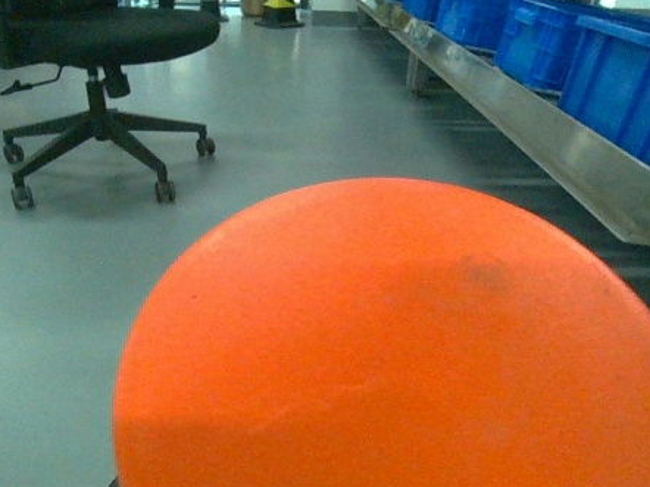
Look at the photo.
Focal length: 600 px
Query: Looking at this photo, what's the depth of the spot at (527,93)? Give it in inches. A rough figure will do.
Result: 47
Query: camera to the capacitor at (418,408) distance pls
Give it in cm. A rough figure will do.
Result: 7
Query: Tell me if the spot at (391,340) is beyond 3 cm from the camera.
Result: yes
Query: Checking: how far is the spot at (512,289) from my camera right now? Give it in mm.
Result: 77
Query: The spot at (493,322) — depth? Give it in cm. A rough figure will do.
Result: 7
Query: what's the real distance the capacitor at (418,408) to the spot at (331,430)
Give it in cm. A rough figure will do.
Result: 1
